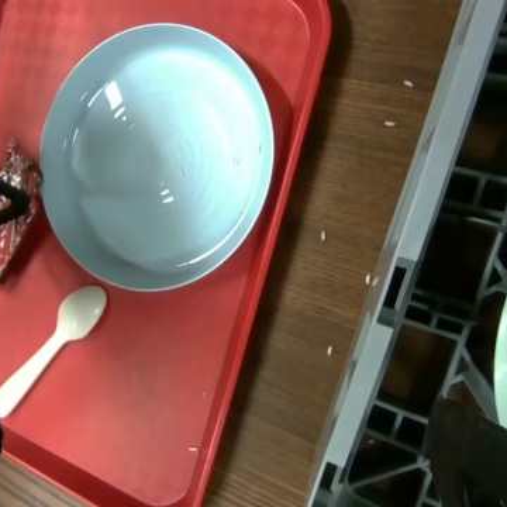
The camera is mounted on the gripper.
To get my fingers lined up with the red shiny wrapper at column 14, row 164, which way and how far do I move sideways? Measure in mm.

left 161 mm

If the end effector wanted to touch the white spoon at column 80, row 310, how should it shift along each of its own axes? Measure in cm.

left 10.2 cm, down 11.8 cm, forward 23.4 cm

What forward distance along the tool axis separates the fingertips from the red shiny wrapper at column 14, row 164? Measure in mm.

about 295 mm

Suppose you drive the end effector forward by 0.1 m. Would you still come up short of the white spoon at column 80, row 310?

yep

